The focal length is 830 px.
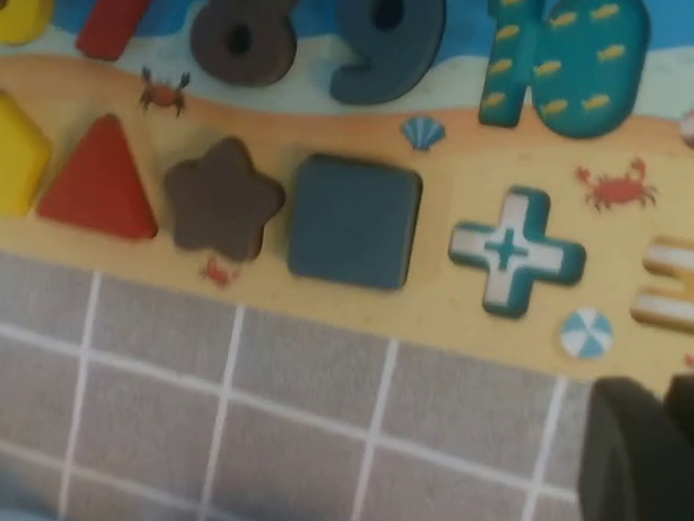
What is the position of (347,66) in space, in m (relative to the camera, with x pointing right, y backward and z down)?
(0.000, -0.237, -0.055)

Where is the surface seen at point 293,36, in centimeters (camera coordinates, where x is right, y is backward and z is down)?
(-1.5, -24.0, -6.4)

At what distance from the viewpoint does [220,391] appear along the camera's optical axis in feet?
0.866

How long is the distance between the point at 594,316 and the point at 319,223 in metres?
0.081

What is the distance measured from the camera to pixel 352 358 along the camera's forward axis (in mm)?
252

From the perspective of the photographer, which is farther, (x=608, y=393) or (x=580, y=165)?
(x=580, y=165)

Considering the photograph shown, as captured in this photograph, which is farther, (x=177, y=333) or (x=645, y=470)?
(x=177, y=333)

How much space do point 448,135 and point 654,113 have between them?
54 mm

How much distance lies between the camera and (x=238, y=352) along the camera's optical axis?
261mm

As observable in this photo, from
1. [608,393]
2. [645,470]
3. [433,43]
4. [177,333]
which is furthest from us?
[177,333]

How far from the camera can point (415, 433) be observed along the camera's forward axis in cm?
25.0

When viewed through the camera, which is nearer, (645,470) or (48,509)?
(645,470)

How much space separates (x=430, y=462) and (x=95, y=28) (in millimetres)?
166

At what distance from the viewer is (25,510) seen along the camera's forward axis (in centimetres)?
28.8

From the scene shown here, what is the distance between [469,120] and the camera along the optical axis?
0.766 feet

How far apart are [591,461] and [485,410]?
0.128 metres

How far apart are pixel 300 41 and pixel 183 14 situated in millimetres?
37

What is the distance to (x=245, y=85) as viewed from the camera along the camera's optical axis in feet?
0.804

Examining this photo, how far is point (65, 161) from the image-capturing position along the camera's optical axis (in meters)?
0.264

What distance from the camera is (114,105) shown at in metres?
0.258

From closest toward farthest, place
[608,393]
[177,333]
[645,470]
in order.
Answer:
[645,470]
[608,393]
[177,333]

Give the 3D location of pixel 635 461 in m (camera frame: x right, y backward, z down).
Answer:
(0.031, -0.090, 0.022)
